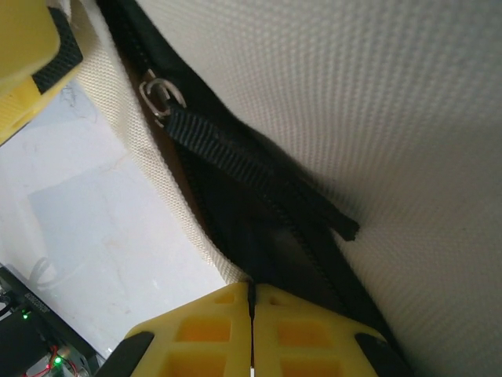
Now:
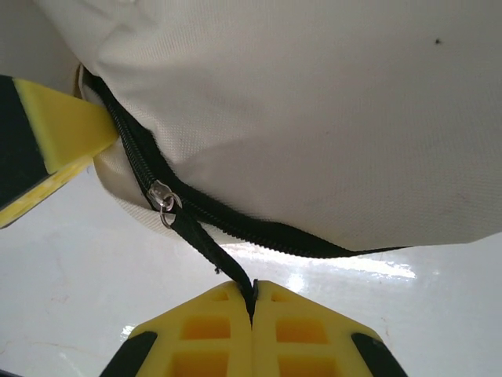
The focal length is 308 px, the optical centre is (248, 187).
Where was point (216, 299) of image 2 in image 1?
on the gripper
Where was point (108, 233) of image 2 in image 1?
[183, 278]
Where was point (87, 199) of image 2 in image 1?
[155, 223]
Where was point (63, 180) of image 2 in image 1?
moved
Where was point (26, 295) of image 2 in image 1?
[87, 286]
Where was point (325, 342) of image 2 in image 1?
on the gripper
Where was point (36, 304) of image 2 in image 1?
[98, 299]
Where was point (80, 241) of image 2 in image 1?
[144, 267]
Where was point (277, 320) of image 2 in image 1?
on the gripper
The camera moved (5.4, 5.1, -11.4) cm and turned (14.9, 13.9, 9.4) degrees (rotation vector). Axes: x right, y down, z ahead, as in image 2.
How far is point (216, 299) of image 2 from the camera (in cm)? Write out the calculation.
Match in image 1: it moves with the camera, so can't triangulate
Depth ≈ 7.9 cm
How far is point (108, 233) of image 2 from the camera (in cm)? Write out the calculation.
Match in image 1: (183, 278)
Lens distortion: small
With the camera's turn undone = (183, 278) rotated by (-14.9, -13.9, -9.4) degrees = (111, 407)
Shift in y = 407 - 233 = 174 px
Pixels from centre = 407 - 187 = 220 px
Depth = (focal length * move down - pixels from centre * move ahead) / shift = (308 * 5.1 - 220 * (-11.4)) / 174 = (1570.8 - (-2508)) / 174 = 4078.8 / 174 = 23.4 cm
